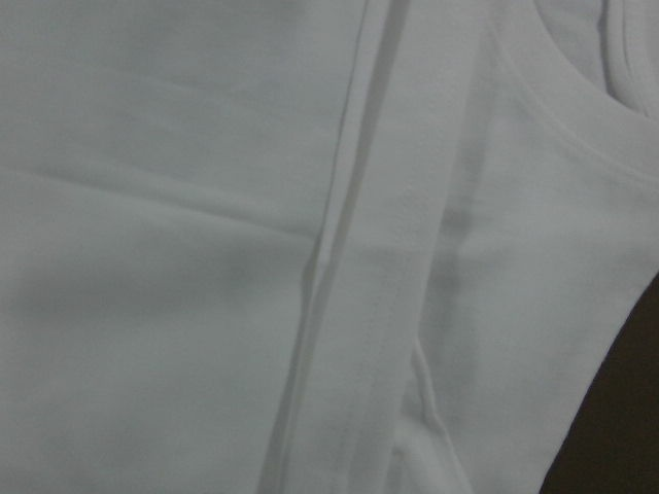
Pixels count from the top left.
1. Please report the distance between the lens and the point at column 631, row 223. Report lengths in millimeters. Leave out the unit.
189
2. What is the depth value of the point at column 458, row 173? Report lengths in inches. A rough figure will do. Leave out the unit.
7
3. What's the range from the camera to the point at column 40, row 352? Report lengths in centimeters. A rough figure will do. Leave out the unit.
16
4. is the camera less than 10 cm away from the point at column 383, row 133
no
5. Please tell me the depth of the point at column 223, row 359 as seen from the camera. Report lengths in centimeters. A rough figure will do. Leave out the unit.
17
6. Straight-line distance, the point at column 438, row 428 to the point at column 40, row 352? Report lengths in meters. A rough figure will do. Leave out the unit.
0.14
